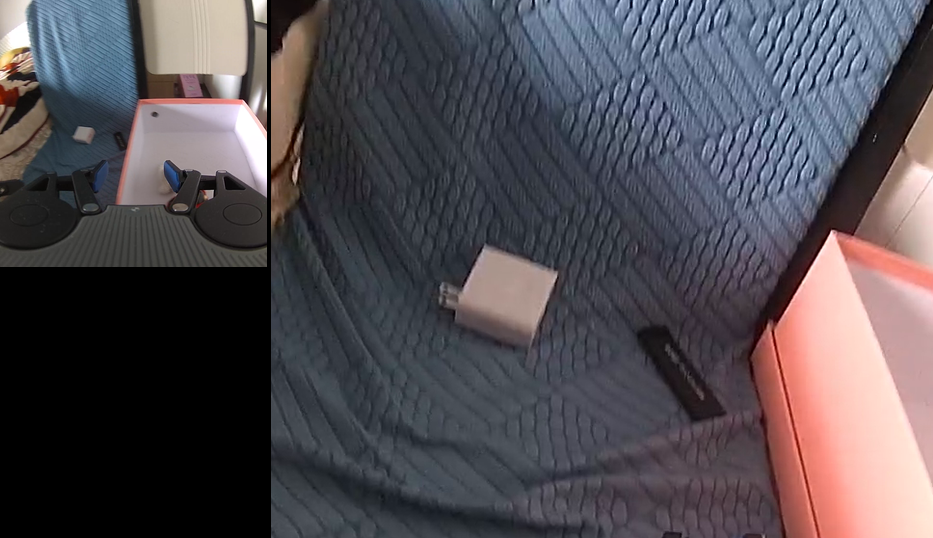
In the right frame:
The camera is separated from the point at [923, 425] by 51.7 cm.
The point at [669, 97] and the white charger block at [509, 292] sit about 15.8 cm from each other.
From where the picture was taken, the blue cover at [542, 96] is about 44.8 cm away.
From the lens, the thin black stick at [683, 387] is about 46.8 cm away.
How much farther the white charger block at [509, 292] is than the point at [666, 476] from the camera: 6.3 cm.
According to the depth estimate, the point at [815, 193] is 47.6 cm from the camera.
